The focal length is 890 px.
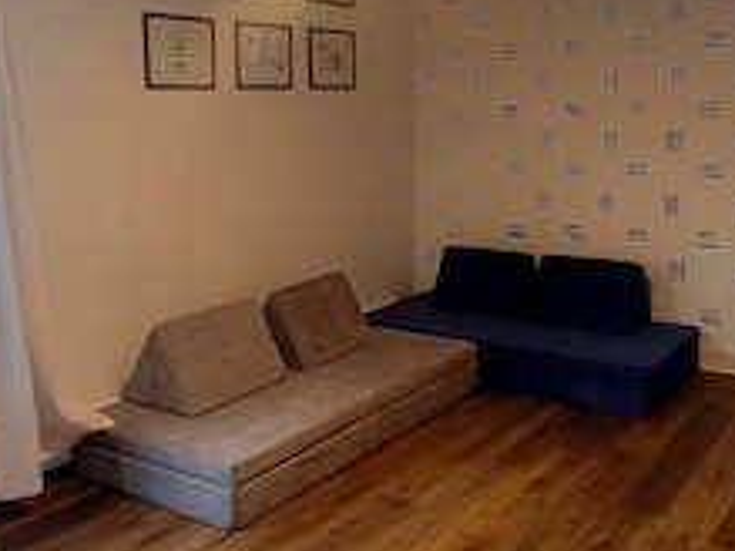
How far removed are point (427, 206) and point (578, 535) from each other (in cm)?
252

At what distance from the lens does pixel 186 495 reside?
9.59 feet

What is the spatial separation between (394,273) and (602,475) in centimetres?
198

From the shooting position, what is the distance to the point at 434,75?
15.5ft

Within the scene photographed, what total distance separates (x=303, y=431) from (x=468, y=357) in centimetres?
110

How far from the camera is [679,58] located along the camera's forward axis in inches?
157

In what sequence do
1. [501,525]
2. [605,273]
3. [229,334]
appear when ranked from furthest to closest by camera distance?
1. [605,273]
2. [229,334]
3. [501,525]

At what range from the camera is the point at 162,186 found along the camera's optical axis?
11.3 feet

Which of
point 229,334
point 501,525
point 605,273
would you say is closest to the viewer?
point 501,525

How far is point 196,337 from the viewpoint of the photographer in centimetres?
341

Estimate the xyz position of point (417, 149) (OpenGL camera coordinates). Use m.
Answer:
(0.30, 0.71, -4.88)

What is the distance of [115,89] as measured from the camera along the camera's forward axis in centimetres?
320

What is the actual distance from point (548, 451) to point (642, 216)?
57.8 inches

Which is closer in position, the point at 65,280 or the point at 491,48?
the point at 65,280

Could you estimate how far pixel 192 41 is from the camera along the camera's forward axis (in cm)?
346

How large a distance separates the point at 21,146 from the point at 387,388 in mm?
1553

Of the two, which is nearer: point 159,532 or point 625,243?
point 159,532

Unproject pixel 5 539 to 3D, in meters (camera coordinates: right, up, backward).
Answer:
(-1.07, -0.78, -2.83)

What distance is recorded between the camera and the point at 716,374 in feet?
13.7

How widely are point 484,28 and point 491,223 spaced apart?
3.38 ft

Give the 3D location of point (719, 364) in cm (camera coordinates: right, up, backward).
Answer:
(170, -42, -419)

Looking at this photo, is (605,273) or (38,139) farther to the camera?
(605,273)

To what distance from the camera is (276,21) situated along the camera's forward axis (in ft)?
12.6
